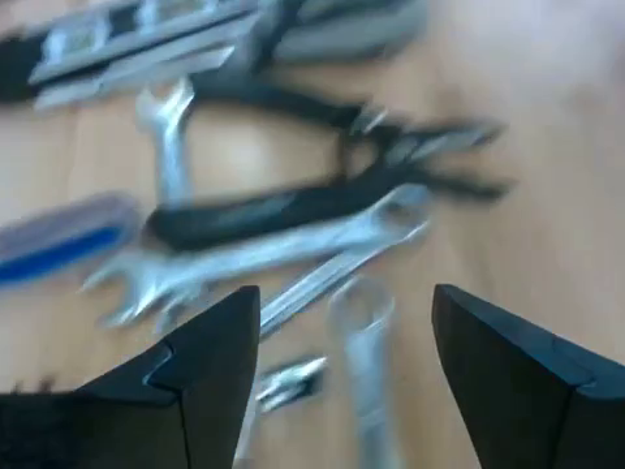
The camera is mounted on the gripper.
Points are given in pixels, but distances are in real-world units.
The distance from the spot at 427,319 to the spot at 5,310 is 173 mm.
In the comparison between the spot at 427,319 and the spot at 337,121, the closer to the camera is the spot at 427,319.
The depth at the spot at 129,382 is 61 mm.
